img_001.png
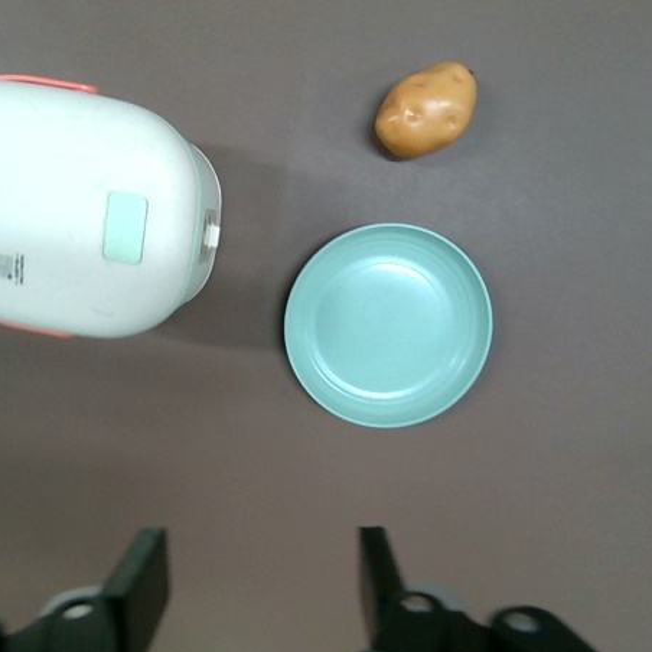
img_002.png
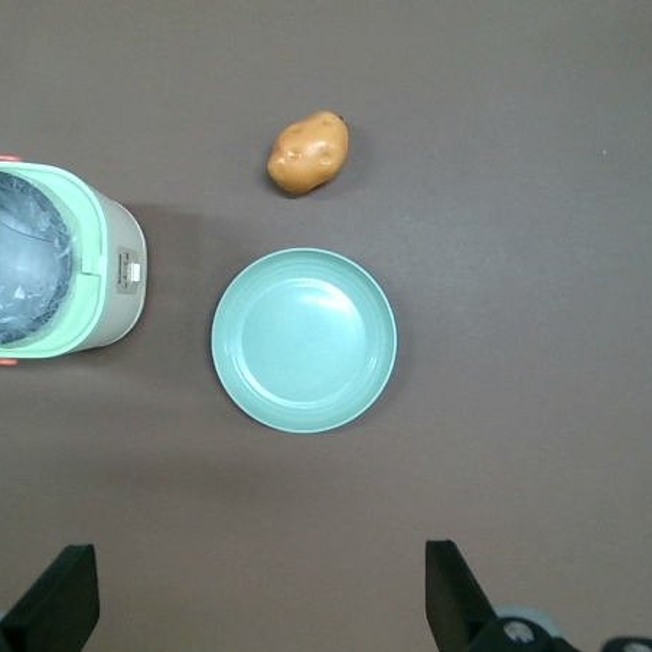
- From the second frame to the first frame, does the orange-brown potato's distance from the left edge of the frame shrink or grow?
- Grow
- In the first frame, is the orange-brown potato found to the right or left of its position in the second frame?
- Right
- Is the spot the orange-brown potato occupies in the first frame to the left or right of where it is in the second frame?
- Right
